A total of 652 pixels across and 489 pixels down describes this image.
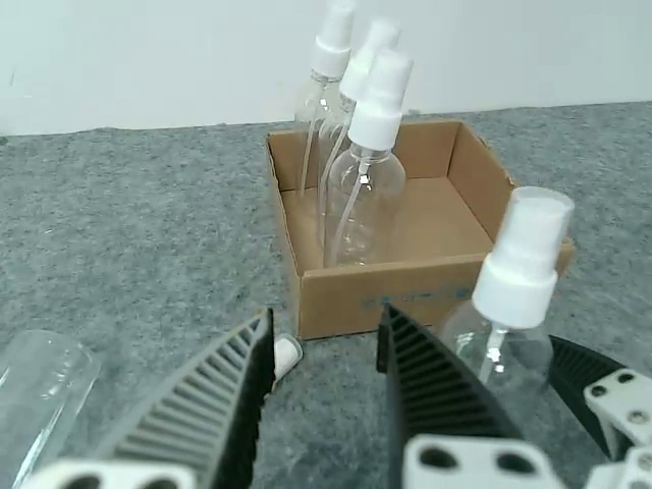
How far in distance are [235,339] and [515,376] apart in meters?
0.10

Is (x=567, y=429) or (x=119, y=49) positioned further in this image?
(x=119, y=49)

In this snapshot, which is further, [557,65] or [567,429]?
[557,65]

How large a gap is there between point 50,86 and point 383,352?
437mm

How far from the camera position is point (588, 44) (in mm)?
475

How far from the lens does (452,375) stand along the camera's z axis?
0.09 metres

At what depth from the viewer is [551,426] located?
0.770 ft

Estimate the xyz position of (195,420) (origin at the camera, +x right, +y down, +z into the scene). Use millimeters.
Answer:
(-24, 32, 84)

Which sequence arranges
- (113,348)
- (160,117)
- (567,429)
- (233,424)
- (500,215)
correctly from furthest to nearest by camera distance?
(160,117), (500,215), (113,348), (567,429), (233,424)

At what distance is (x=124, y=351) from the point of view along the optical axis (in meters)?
0.26

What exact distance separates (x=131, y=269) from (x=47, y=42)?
0.23 m

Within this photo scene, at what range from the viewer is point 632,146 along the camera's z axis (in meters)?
0.46

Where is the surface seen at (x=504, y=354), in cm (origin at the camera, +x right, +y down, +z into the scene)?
(6.0, 3.6, 15.4)

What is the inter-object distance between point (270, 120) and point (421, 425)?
1.411ft

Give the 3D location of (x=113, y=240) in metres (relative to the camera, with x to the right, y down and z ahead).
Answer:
(-0.153, -0.004, 0.335)

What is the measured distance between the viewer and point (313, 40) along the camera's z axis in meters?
0.43

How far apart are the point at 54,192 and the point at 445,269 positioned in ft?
1.04

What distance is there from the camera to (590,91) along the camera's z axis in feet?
1.68

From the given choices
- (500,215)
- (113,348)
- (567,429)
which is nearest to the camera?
(567,429)

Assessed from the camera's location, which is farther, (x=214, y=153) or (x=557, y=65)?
(x=557, y=65)

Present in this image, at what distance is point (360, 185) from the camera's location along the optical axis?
0.24 metres

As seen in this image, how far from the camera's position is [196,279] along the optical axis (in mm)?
307

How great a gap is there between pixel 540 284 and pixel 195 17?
1.238 feet
